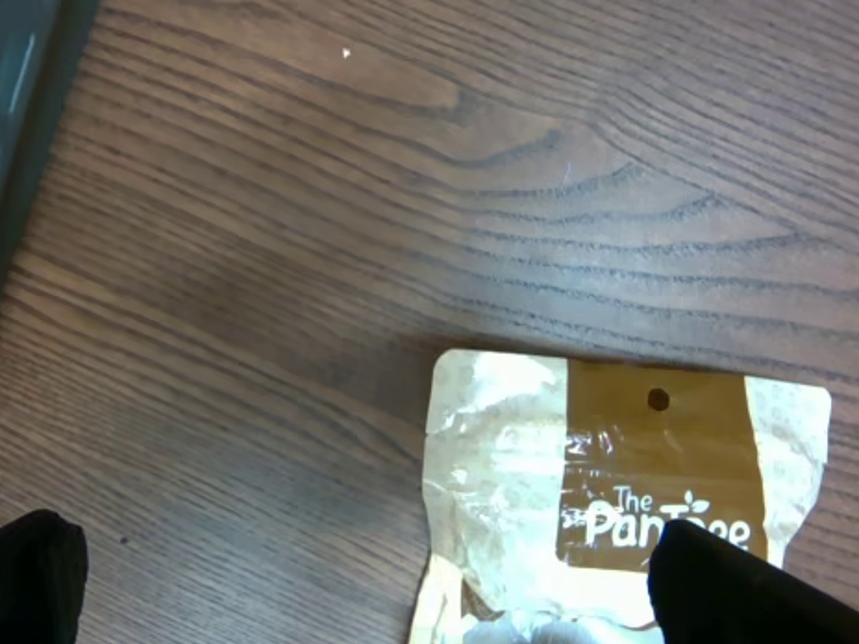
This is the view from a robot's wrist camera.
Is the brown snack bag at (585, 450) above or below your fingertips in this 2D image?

above

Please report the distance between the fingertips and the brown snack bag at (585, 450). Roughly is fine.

12 cm

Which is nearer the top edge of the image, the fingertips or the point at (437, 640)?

the fingertips

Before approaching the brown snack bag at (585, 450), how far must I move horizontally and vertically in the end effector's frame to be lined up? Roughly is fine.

right: 7 cm / down: 4 cm

